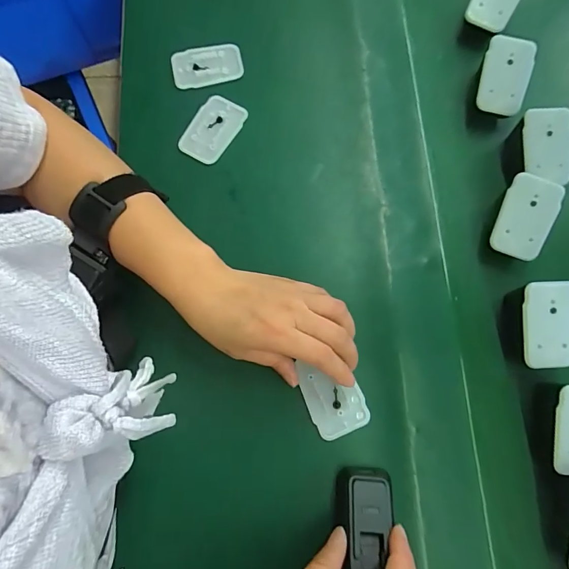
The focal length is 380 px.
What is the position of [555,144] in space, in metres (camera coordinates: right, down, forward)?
(0.234, -0.121, 0.331)

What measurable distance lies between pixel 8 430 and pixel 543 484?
36.9 centimetres

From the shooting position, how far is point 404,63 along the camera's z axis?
1.253ft

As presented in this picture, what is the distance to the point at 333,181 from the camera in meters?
0.36

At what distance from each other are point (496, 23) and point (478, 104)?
9.0cm

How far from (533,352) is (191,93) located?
0.39 metres

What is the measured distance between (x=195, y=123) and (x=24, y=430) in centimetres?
29.8

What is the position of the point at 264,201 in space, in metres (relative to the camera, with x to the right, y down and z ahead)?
(-0.018, -0.078, 0.360)

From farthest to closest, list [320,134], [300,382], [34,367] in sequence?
[320,134] > [300,382] > [34,367]

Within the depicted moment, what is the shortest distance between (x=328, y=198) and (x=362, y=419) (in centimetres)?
19.7

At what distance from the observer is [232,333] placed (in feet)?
0.90

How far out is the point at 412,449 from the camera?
30.7 centimetres

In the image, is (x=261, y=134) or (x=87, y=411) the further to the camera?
(x=261, y=134)

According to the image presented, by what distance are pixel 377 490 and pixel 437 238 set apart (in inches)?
8.39

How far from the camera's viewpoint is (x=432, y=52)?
1.374 ft

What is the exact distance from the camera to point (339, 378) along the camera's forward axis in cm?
29.1

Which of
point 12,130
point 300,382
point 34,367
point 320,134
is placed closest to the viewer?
point 34,367

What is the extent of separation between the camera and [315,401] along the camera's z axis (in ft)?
1.04

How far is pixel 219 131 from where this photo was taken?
371 millimetres

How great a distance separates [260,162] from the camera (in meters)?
0.37

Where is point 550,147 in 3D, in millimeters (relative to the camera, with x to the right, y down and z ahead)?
(231, -119, 332)

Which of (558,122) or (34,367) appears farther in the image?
(558,122)

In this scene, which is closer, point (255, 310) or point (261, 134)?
point (255, 310)
